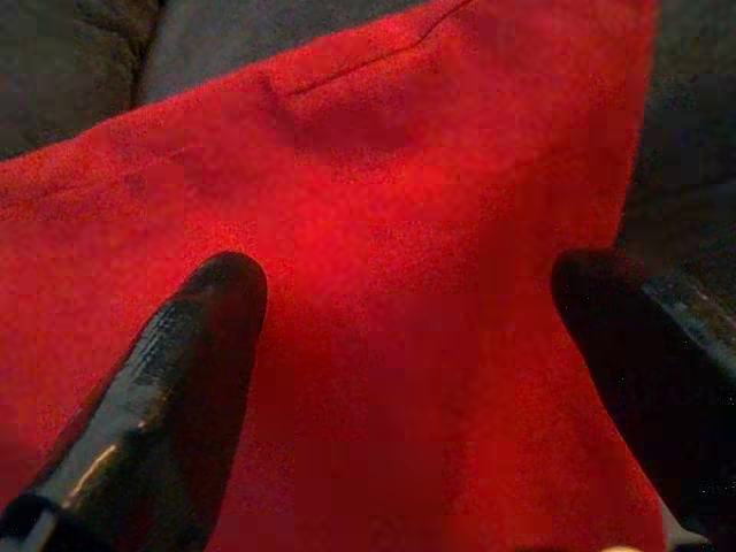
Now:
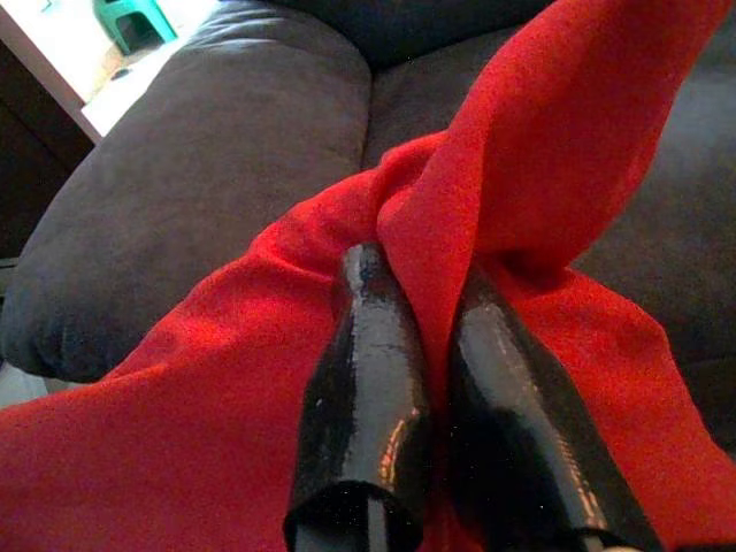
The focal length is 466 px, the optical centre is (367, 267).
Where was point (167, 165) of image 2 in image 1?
out of view
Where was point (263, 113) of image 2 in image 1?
out of view
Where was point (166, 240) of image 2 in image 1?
out of view
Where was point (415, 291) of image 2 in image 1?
moved
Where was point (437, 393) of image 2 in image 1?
on the gripper
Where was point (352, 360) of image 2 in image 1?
on the gripper
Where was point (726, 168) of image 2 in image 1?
out of view
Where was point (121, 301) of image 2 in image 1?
out of view
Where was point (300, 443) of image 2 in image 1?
on the gripper
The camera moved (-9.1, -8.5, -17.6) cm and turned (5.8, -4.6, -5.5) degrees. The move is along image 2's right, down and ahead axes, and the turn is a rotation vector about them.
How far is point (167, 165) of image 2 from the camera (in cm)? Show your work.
Match in image 1: out of view, so can't triangulate
Depth by eye ≈ 41.2 cm
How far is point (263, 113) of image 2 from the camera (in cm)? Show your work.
Match in image 1: out of view, so can't triangulate
Depth by eye ≈ 47.8 cm
